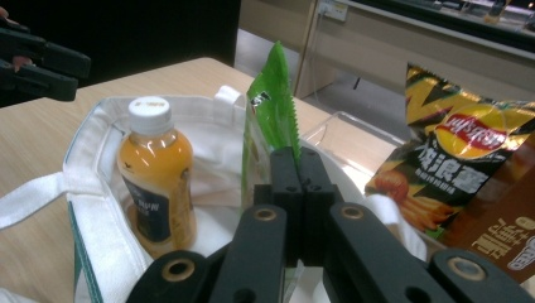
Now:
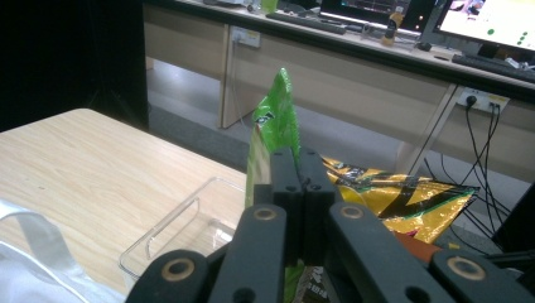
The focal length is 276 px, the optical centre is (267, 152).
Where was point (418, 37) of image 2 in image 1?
[531, 16]
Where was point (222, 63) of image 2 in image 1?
[304, 36]
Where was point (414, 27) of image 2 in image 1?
[527, 5]
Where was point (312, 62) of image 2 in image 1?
[398, 39]
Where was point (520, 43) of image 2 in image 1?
out of view
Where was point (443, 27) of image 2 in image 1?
out of view
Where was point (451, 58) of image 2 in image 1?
out of view
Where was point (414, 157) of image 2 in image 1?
hidden
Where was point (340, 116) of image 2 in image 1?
hidden
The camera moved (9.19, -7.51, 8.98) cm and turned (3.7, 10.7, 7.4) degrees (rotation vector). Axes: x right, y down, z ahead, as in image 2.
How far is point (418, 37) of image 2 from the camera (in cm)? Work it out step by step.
In image 1: (531, 16)
Lens distortion: small
With the camera's turn undone = (531, 16) rotated by (-3.7, -10.7, -7.4) degrees = (426, 29)
Parallax in x = 426 - 418 = 8 px, too small to triangulate
Depth ≈ 146.8 cm
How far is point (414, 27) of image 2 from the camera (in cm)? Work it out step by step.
In image 1: (527, 5)
Lens distortion: small
With the camera's turn undone = (527, 5) rotated by (-3.7, -10.7, -7.4) degrees = (422, 20)
Parallax in x = 422 - 414 = 8 px, too small to triangulate
Depth ≈ 147.6 cm
